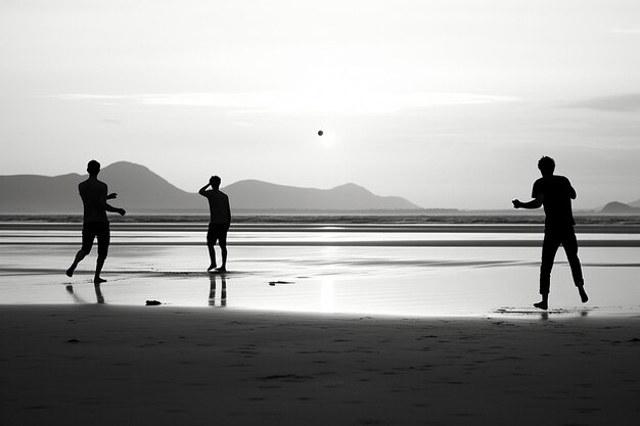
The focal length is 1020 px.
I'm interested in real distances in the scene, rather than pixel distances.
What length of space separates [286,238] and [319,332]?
36.0 metres

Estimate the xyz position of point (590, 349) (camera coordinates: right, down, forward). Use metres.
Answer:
(2.43, 1.23, 9.17)

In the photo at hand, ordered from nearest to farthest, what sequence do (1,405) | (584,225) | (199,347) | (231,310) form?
(1,405) < (199,347) < (231,310) < (584,225)

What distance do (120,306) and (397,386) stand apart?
673cm

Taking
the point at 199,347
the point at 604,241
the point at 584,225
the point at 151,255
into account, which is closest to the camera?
the point at 199,347

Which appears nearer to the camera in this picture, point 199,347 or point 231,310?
point 199,347

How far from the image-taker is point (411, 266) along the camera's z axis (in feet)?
76.5

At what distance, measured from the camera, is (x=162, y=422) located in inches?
239

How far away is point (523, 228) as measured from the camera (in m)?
68.9

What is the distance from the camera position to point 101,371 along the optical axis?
7906 mm

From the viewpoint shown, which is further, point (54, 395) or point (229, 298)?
point (229, 298)

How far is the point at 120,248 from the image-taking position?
33406 mm

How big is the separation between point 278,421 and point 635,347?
446 cm

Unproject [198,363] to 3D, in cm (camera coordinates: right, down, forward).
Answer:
(-100, 124, 839)

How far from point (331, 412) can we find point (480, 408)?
3.14 feet

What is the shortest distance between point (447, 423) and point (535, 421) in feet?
1.78

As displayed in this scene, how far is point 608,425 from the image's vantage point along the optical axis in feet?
19.7

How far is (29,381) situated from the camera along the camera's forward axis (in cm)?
740

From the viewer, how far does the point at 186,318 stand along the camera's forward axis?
38.7 ft

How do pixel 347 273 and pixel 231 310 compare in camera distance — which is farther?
pixel 347 273

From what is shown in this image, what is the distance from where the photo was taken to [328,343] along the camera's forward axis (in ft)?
31.5

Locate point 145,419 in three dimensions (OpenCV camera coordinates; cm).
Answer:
(-105, 124, 615)

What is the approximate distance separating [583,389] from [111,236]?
42594mm
